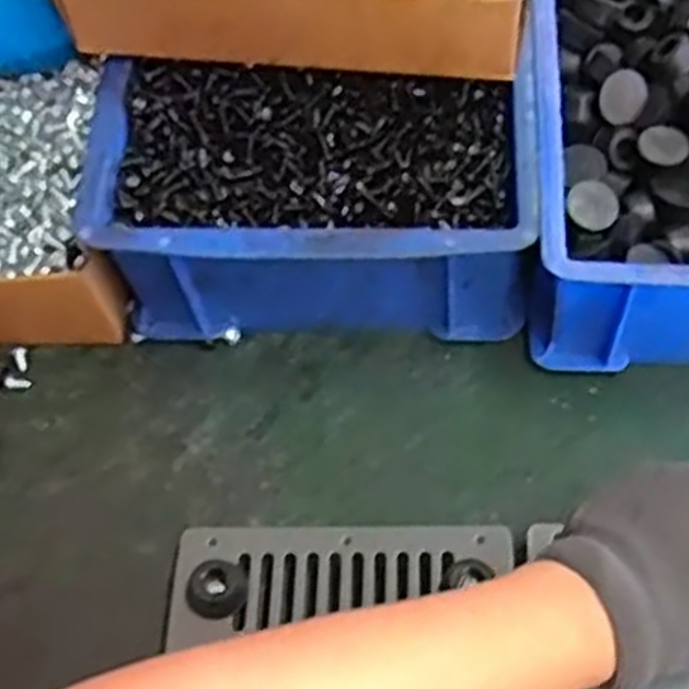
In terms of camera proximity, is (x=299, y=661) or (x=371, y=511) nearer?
(x=299, y=661)

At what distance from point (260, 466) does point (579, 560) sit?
0.177 m

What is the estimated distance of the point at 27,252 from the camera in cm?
46.3

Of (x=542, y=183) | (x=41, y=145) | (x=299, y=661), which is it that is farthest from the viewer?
(x=41, y=145)

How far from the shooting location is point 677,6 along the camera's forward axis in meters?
0.483

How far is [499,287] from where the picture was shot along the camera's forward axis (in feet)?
1.463

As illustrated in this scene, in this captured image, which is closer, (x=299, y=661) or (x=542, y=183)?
(x=299, y=661)

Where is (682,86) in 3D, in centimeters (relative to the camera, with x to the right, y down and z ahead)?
(17.1, -13.0, 46.4)

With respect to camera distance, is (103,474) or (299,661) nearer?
(299,661)

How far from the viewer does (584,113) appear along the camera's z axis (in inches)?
18.68

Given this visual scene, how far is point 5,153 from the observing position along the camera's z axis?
50.2 centimetres

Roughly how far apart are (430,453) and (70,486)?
17.2 cm

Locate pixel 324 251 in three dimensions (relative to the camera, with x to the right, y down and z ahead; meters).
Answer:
(-0.007, -0.040, 0.416)

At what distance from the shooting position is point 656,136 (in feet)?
1.507

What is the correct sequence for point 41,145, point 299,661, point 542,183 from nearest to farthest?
point 299,661 → point 542,183 → point 41,145

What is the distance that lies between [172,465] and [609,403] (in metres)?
0.217

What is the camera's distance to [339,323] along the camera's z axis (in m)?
0.488

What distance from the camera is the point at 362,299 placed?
0.465 meters

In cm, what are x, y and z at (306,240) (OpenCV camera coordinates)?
(-1.5, -4.4, 41.7)

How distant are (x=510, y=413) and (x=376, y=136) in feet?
0.500

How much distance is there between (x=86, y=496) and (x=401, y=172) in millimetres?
215

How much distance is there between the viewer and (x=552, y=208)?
0.413 meters

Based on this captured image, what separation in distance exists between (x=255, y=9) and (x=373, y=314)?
147 millimetres
